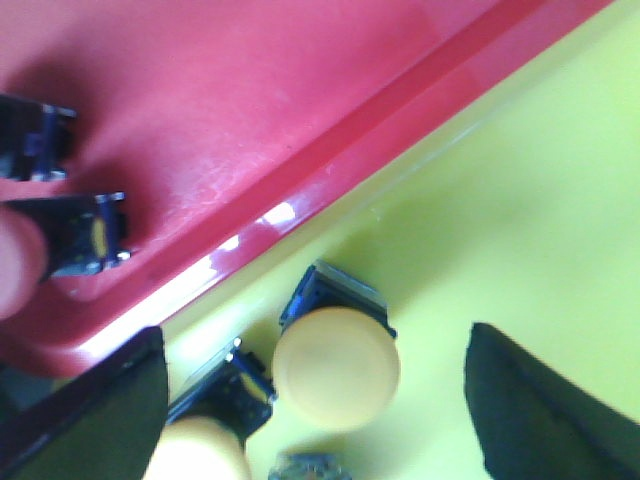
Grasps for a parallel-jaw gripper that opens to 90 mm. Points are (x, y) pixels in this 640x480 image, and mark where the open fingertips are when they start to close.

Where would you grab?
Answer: [[248, 339], [419, 331]]

